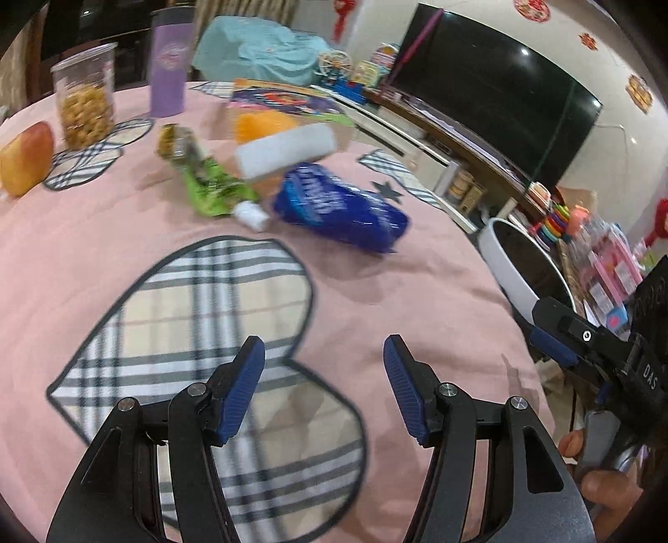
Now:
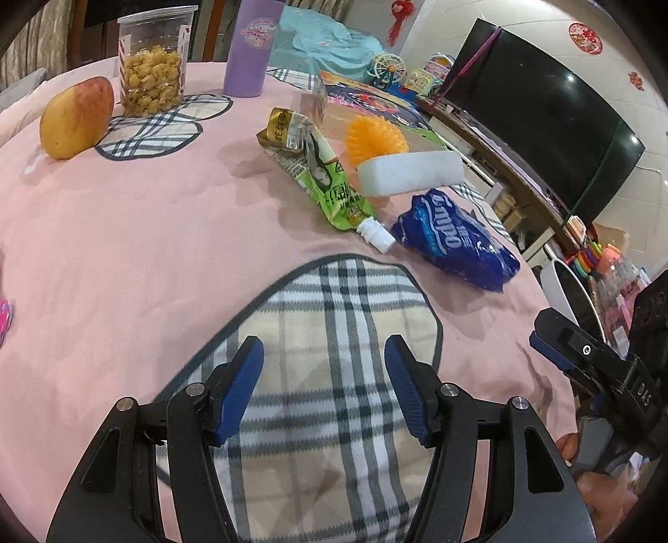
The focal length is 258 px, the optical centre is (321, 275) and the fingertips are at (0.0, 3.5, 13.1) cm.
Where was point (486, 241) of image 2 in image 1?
[362, 201]
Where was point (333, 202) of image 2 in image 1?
[207, 194]
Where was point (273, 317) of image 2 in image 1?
[147, 294]
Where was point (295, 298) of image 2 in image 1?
[167, 278]
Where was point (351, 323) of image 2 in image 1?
[215, 295]
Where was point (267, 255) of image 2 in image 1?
[149, 247]
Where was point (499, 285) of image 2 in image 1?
[386, 244]
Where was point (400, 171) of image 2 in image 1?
[260, 154]
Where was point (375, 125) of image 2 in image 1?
[257, 118]
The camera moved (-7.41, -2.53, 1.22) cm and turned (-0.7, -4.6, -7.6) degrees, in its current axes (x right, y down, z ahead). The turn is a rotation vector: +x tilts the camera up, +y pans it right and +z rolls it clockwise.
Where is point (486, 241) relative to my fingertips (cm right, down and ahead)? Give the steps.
In image 1: (362, 201)
Lens distortion: too large to triangulate
Depth by eye ≈ 16.5 cm
Right of the camera ≈ 12.4 cm
Down from the camera ≈ -2.5 cm
From the fingertips = (right, down, depth) − fingertips = (12.4, -2.5, 16.5) − (0.0, 3.5, 13.1) = (12.4, -6.0, 3.4) cm
Is that point where the fingertips would close? no
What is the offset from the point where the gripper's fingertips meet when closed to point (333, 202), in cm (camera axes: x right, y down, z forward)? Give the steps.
In image 1: (207, 194)
Lens distortion: too large to triangulate
Depth by eye ≈ 17.5 cm
Right of the camera = (x − centre x) × depth ÷ focal length = (333 − 321) × 17.5 ÷ 258 = 0.8 cm
Down from the camera = (y − centre y) × depth ÷ focal length = (202 − 275) × 17.5 ÷ 258 = -5.0 cm
From the fingertips = (right, down, depth) − fingertips = (0.8, -5.0, 17.5) − (0.0, 3.5, 13.1) = (0.8, -8.5, 4.4) cm
Is that point where the fingertips would close? no
